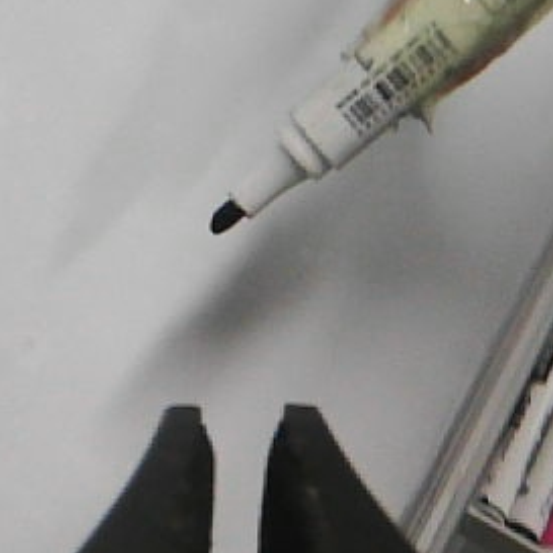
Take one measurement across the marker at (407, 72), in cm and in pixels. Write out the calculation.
Real size ~ 2.0 cm
Opposite edges: (367, 29), (436, 104)
Apparent size = sqrt((436 - 367)**2 + (104 - 29)**2) = 102 px
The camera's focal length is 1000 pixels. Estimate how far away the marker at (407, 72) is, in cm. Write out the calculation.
Depth = focal length * real size / apparent size = 1000 * 2.0 / 102 = 19.6 cm
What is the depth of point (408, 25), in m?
0.187
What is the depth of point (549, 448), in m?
0.466
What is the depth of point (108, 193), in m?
0.223
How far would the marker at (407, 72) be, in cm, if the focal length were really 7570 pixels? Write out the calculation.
Depth = focal length * real size / apparent size = 7570 * 2.0 / 102 = 148.4 cm
